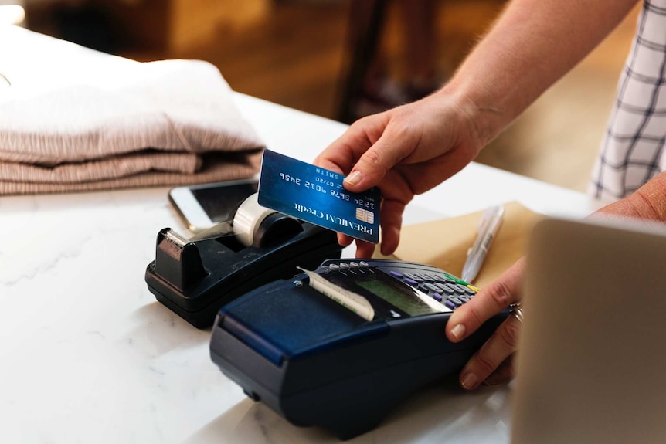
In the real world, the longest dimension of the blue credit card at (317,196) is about 9 cm.
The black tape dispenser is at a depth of 75 cm.
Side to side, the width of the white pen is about 1 cm.
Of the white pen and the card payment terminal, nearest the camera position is the card payment terminal.
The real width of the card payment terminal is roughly 10 cm.
